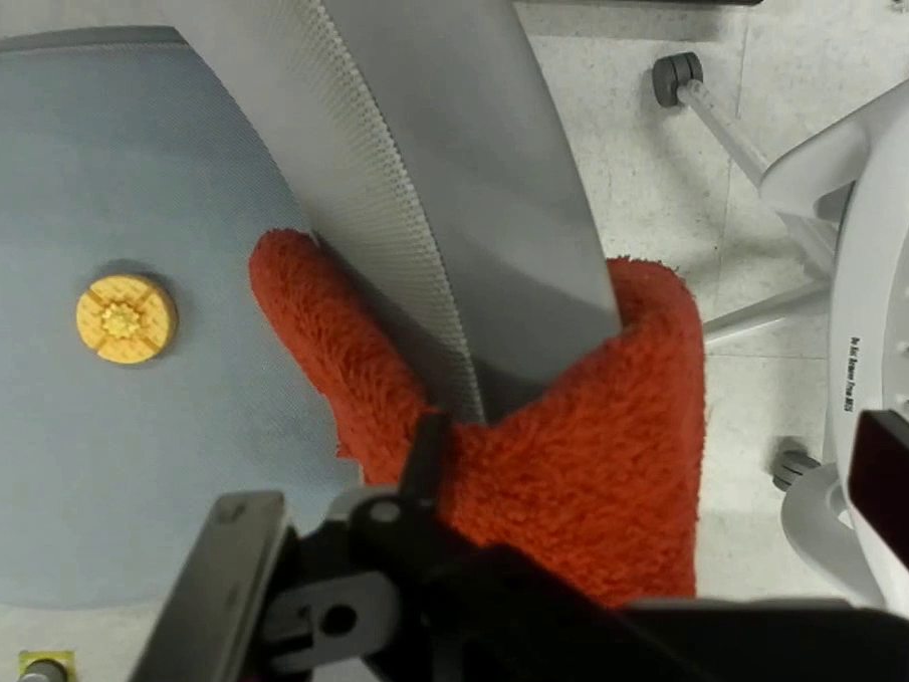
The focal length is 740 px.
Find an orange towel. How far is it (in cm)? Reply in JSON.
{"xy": [573, 480], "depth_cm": 18.0}
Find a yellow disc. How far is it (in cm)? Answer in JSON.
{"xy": [127, 322], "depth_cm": 58.9}
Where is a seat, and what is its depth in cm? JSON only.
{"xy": [104, 152], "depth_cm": 57.8}
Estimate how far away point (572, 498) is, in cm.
18.1
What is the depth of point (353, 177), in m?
0.232
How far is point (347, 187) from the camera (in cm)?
24.0
